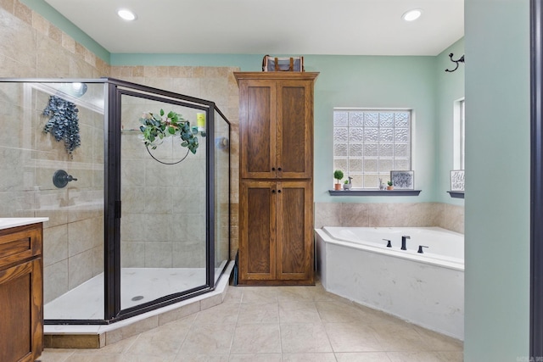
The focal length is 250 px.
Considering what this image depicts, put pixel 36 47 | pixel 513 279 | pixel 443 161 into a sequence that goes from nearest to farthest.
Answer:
1. pixel 513 279
2. pixel 36 47
3. pixel 443 161

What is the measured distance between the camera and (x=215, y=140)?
2.30 meters

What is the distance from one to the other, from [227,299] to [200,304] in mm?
267

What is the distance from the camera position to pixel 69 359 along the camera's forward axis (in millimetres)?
1499

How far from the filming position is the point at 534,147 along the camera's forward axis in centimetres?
66

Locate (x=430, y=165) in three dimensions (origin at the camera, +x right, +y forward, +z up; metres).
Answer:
(1.91, 2.98, 0.18)

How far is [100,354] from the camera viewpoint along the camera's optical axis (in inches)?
60.6

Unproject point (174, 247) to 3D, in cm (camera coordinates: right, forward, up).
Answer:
(-102, 261, -69)

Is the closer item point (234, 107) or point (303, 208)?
point (303, 208)

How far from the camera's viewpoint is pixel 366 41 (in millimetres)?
2654

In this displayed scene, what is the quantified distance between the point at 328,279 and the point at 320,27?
2.43m

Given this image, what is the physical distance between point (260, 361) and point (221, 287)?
0.85 metres

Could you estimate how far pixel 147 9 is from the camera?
220 centimetres

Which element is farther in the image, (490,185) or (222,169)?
(222,169)

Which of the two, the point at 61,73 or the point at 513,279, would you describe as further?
the point at 61,73

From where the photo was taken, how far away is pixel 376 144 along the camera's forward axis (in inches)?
121

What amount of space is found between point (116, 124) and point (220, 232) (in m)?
1.36

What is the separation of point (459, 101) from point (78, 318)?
155 inches

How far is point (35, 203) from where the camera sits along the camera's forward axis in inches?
75.5

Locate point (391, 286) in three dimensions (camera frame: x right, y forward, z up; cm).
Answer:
(96, 200, -85)

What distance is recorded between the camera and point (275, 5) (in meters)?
2.12

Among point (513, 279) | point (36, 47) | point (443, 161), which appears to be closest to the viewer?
point (513, 279)

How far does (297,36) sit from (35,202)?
2747 mm
